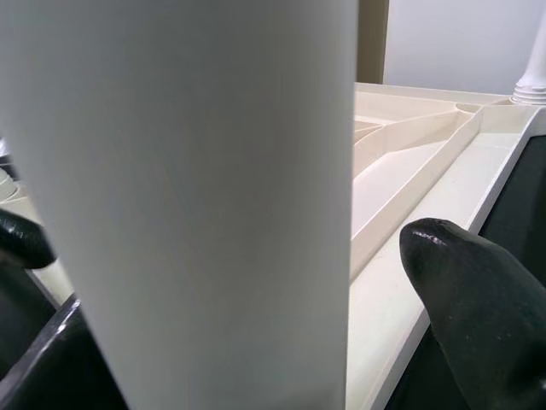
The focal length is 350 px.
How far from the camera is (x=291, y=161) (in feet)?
0.18

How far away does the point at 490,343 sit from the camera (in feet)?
0.20

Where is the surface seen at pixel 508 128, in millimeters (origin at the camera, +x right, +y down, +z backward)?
(290, -86, -423)

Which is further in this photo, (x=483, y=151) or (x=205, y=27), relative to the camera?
(x=483, y=151)

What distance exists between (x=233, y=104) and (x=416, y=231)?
64 millimetres

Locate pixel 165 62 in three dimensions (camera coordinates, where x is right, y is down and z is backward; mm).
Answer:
(-14, -17, -45)

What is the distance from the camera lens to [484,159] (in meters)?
0.38

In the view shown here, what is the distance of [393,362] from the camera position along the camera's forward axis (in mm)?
155

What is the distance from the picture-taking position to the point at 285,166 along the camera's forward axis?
0.06 meters

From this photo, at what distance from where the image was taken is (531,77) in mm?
403

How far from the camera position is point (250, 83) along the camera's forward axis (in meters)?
0.05

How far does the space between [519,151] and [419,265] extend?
36.2 centimetres

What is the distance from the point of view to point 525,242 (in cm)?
24.7

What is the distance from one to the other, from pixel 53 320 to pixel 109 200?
0.03 metres

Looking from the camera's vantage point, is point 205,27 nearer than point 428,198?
Yes

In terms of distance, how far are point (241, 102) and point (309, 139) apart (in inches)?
0.55

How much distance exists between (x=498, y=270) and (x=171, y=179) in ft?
0.20

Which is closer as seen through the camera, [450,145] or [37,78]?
[37,78]

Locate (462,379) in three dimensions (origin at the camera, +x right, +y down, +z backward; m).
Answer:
(0.038, 0.036, -0.069)

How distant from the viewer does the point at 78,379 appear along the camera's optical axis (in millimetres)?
60
